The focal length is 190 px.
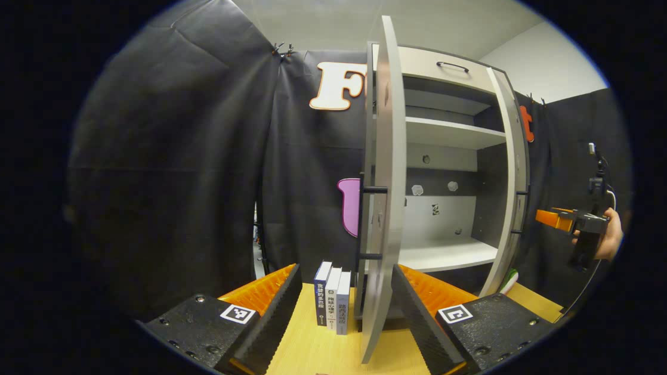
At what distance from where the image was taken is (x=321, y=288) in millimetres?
481

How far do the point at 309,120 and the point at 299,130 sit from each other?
0.062 metres

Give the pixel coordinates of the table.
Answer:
(324, 354)

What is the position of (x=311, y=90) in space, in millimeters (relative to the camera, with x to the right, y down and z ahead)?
(-105, -476, 724)

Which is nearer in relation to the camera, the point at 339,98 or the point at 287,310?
the point at 287,310

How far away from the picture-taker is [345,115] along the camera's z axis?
72.1 centimetres

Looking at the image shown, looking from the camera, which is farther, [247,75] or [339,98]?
[339,98]

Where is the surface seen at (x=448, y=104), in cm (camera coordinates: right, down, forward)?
(43.2, -35.8, 56.2)

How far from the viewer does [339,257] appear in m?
0.778

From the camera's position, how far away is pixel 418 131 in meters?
0.508

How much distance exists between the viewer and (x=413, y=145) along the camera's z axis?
2.180 feet

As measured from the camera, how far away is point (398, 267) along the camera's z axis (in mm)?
134

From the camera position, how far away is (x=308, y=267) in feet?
2.573

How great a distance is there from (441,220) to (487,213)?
195 millimetres

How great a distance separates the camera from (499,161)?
0.474m

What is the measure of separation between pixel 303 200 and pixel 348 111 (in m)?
0.452

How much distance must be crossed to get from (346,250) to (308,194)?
0.314 m

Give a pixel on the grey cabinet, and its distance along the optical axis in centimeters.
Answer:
[444,133], 49.5 centimeters

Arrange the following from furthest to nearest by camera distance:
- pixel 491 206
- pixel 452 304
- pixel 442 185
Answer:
pixel 442 185 > pixel 491 206 > pixel 452 304
